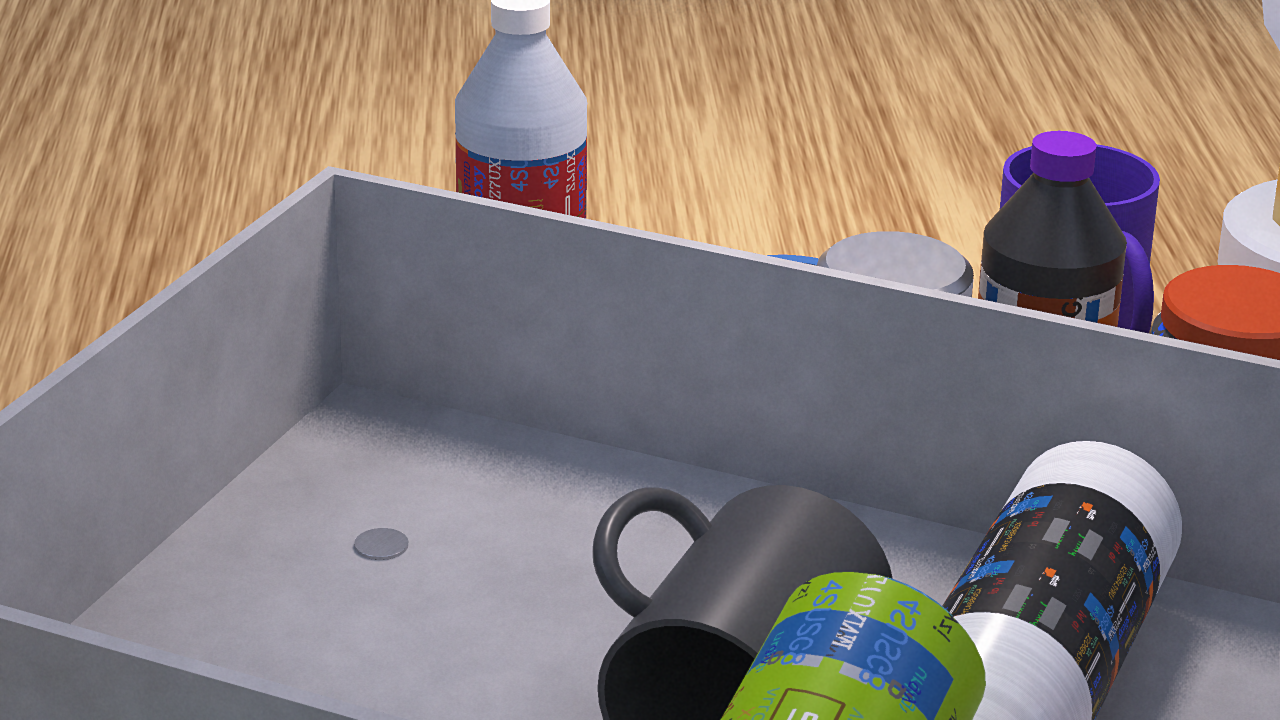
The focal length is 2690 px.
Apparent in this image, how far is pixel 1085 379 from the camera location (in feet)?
3.941

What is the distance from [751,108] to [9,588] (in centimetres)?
71.9

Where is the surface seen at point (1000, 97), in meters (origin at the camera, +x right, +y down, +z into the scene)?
(0.233, -0.169, 1.733)

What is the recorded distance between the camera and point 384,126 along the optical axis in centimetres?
167.5

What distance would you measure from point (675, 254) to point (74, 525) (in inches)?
11.97

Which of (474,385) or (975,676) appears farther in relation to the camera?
(474,385)

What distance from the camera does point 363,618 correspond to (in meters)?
1.188

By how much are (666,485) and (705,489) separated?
19 mm

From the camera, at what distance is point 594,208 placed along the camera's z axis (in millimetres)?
1574

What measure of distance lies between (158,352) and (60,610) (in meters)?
0.123

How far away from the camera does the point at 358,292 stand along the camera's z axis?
134.8 cm

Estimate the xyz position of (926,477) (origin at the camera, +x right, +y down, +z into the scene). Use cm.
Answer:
(13.4, 5.5, 125.8)

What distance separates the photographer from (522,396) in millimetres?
1334

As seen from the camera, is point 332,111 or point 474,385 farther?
point 332,111

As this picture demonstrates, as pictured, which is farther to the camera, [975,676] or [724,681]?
[724,681]

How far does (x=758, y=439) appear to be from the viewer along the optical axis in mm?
1287

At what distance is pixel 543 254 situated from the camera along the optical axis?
1.292 metres
